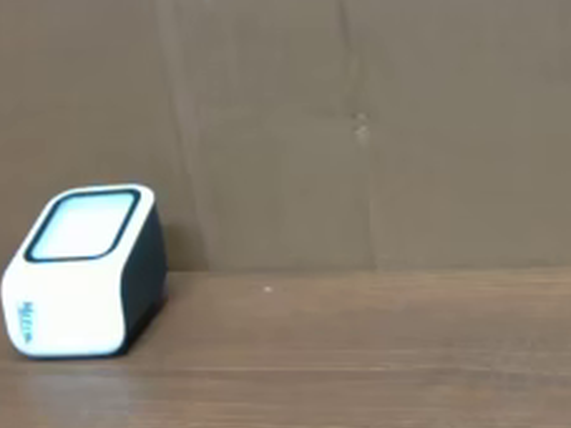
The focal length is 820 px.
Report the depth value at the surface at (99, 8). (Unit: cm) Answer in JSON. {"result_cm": 66.1}
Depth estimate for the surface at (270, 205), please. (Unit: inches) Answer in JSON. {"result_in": 26.3}
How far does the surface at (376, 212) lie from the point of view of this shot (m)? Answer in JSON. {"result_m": 0.638}
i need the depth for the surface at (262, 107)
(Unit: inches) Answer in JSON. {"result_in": 25.2}
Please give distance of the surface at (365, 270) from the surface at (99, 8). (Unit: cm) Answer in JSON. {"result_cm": 28.8}
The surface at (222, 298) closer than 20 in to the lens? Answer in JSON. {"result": false}
